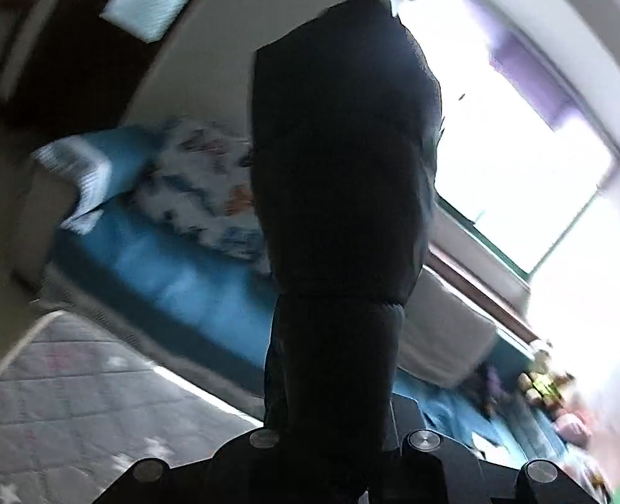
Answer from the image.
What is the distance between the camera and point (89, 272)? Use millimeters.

Approx. 1259 mm

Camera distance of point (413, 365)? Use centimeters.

Approx. 198.1 cm

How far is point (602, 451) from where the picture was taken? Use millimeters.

Approx. 1518 mm

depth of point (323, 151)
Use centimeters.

Approx. 8.1 cm

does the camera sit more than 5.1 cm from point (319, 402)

Yep

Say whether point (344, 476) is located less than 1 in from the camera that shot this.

Nope

